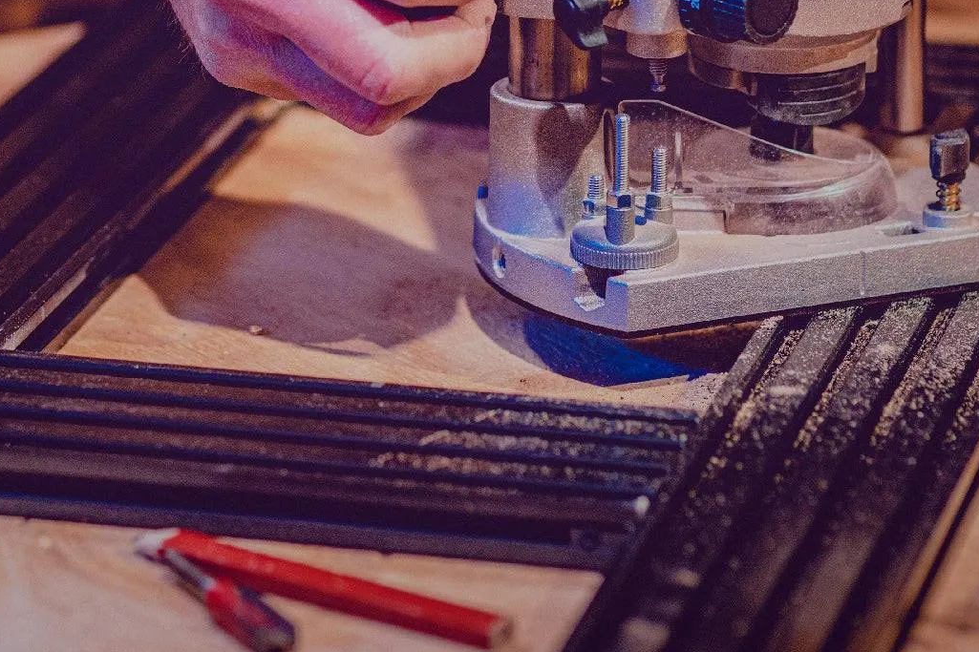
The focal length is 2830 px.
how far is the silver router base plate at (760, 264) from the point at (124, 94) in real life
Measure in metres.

0.281 m.

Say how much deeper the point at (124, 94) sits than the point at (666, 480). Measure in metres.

0.260 m.

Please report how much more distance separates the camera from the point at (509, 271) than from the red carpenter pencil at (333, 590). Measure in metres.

0.125 m.

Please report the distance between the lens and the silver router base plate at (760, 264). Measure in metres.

0.835 m.

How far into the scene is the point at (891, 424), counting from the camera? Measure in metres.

0.781 m.

